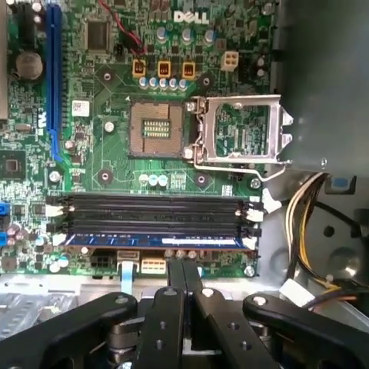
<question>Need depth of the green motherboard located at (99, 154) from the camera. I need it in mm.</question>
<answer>234mm</answer>
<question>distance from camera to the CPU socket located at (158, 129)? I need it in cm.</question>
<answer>23.3cm</answer>
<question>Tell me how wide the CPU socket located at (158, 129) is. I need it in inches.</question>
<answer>1.5in</answer>
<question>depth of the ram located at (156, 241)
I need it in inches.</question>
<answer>8.8in</answer>
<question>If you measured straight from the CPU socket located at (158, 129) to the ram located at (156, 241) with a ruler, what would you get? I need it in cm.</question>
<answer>8.4cm</answer>
